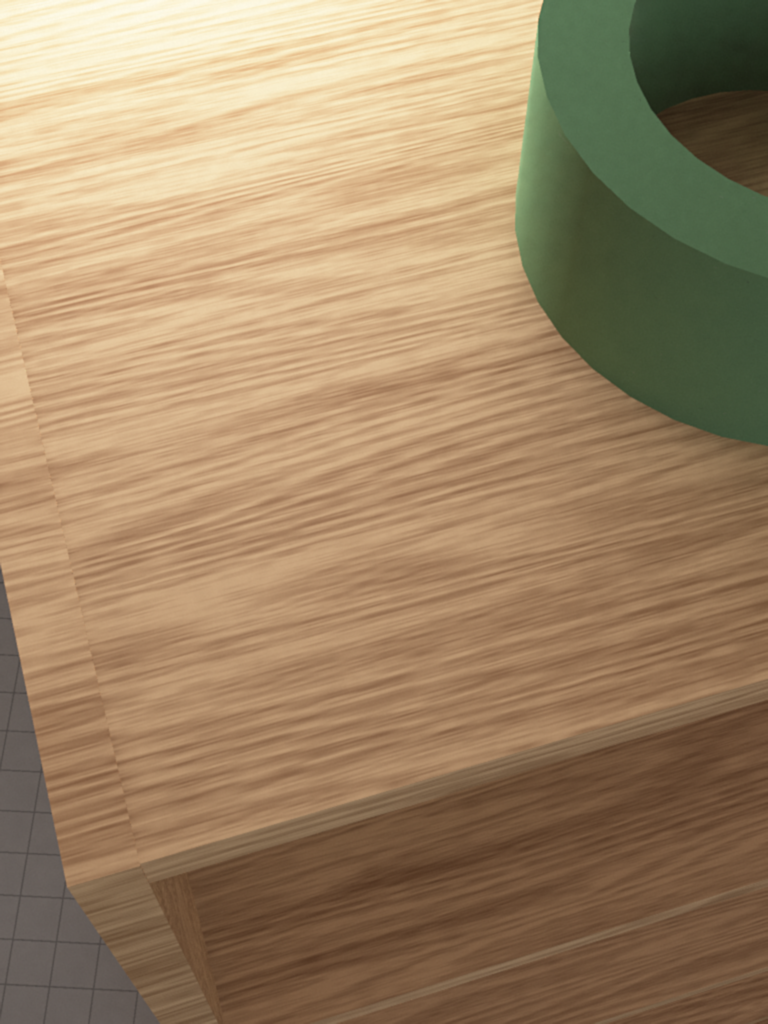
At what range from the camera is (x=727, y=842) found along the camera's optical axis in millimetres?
435

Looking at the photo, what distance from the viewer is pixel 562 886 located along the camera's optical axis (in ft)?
1.41

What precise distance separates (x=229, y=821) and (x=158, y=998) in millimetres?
100

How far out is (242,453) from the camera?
0.28 m

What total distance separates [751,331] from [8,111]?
170 millimetres

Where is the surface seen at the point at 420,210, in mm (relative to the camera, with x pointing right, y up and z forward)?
(8, 63, 312)

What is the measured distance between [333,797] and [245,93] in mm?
161

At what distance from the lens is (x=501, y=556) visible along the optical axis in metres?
0.27

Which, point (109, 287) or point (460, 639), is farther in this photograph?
point (109, 287)

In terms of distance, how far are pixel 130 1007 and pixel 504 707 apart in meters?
0.77

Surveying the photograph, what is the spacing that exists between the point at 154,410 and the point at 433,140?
0.09m

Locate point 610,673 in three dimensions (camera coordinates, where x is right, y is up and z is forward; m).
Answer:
(0.040, -0.028, 0.262)

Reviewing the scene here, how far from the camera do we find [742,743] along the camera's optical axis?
0.45 meters

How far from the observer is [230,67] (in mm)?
331

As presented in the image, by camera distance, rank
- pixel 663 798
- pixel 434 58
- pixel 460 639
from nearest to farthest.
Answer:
pixel 460 639
pixel 434 58
pixel 663 798

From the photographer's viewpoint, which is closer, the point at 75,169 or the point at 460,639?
the point at 460,639

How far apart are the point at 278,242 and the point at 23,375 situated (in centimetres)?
5.9

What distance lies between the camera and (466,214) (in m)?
0.31

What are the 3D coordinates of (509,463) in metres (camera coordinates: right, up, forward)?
(0.024, 0.009, 0.283)

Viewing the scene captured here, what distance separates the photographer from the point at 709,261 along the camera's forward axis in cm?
24.8

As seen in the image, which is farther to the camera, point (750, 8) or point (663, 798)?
point (663, 798)

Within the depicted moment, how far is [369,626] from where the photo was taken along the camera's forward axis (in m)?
0.27

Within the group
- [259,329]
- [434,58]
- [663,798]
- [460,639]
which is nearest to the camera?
[460,639]
